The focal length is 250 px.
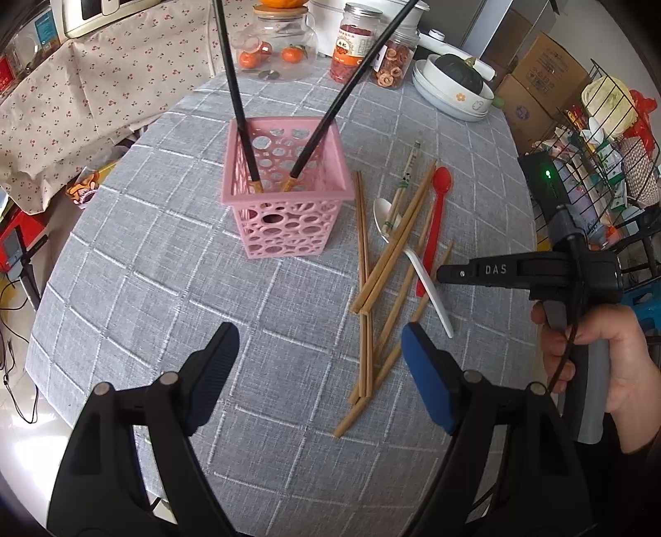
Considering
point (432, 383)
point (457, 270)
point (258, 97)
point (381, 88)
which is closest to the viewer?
point (432, 383)

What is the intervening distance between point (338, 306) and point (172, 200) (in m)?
0.201

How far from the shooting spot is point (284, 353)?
0.202 meters

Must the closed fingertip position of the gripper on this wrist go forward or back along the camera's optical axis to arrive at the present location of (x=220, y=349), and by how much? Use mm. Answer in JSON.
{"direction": "back", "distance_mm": 40}

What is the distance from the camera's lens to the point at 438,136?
1.121ft

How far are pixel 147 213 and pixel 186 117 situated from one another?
158 mm

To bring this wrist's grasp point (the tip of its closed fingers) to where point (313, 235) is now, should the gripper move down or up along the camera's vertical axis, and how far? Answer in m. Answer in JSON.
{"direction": "up", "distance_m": 0.054}

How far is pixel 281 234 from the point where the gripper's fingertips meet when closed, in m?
0.084

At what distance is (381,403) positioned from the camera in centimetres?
19.7

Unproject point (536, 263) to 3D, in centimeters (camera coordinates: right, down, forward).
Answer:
(13.0, 0.2, 11.0)

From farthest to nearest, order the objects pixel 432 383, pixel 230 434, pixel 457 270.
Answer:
pixel 457 270
pixel 230 434
pixel 432 383

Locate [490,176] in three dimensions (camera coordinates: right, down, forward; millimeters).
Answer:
(286, -139, 335)

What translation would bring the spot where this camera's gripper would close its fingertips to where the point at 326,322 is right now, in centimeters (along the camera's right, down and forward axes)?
(0.7, 2.0, 8.6)

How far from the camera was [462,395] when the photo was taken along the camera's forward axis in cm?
6.7

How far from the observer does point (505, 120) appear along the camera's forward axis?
0.441 metres

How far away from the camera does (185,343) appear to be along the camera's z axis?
0.189 meters

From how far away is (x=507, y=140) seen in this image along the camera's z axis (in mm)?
399

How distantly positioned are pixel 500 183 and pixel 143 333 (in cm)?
52.7

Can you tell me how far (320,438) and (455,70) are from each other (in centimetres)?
54.7

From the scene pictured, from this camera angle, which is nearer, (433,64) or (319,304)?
(319,304)

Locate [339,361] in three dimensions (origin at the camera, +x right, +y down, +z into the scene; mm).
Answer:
(17, 87, 206)

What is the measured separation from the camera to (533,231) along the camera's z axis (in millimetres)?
314

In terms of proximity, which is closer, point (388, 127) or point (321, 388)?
point (321, 388)

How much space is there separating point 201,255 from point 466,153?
411 millimetres

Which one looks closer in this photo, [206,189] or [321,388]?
[321,388]

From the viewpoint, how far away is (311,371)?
0.656ft

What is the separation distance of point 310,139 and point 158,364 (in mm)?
224
